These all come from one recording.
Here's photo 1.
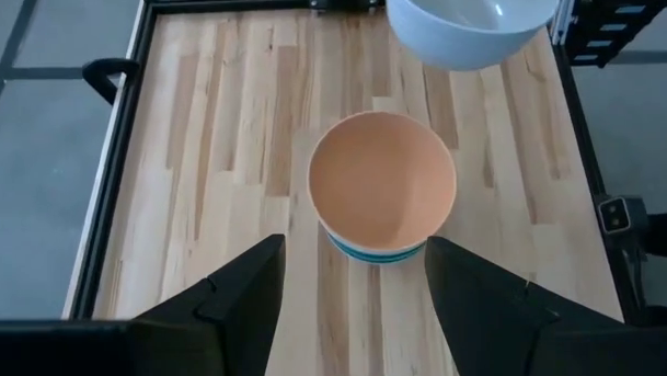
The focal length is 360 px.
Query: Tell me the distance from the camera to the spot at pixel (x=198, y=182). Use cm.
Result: 56.5
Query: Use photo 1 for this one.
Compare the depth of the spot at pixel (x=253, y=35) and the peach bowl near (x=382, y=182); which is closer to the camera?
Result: peach bowl near (x=382, y=182)
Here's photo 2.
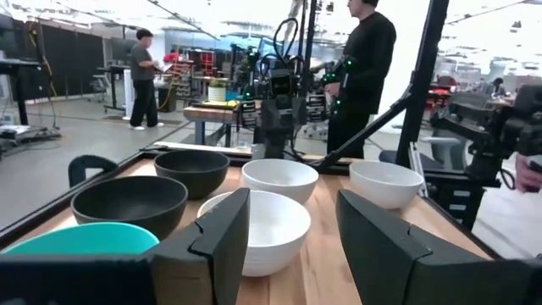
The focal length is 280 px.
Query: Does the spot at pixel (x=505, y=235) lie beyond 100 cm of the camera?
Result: yes
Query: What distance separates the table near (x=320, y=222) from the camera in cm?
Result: 51.9
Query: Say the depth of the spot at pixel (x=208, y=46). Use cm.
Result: 502.6
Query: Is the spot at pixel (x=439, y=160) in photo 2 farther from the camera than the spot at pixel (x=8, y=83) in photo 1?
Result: yes
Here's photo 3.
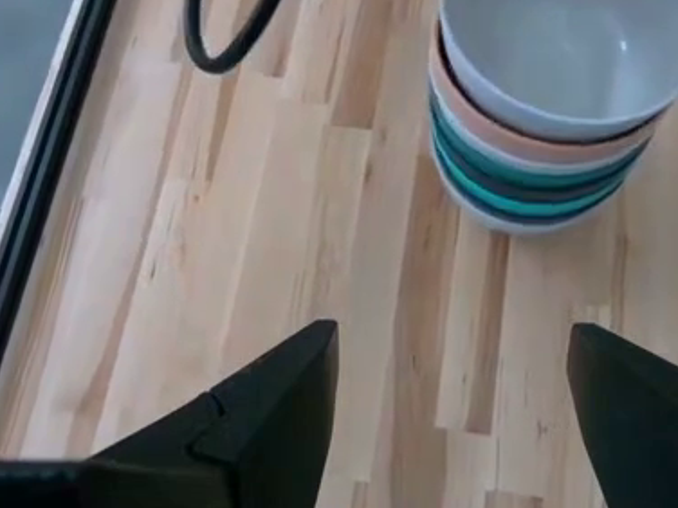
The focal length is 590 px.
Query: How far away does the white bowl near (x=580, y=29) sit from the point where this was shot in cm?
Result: 34.2
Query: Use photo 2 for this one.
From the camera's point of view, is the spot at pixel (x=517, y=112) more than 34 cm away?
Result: yes
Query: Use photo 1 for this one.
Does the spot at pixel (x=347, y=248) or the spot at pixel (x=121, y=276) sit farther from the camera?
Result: spot at pixel (x=121, y=276)
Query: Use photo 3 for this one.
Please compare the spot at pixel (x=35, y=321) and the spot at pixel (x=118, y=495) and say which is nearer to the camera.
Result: spot at pixel (x=118, y=495)
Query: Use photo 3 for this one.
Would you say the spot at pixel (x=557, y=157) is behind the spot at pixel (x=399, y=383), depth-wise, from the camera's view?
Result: no
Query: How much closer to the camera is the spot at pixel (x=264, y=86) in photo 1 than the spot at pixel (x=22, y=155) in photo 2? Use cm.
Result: 248.8
